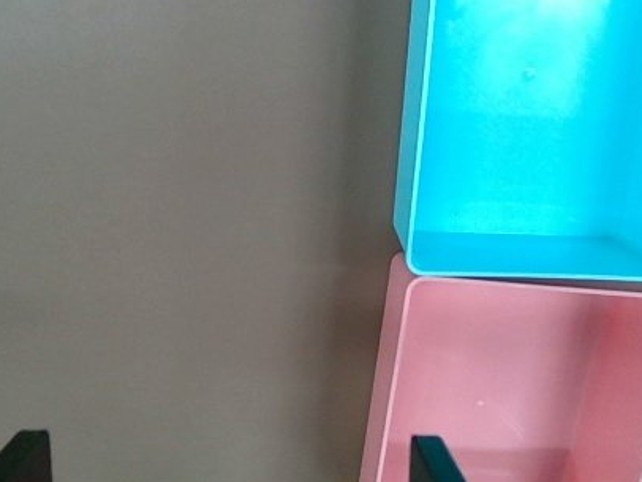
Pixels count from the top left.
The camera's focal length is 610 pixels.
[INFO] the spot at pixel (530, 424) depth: 66 cm.
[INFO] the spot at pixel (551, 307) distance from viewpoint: 63 cm.
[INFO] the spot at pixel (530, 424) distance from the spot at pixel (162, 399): 39 cm.
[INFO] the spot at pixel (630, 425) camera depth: 59 cm.
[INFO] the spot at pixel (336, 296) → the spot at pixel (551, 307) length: 22 cm.
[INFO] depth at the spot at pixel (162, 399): 62 cm.
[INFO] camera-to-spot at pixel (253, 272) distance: 59 cm.
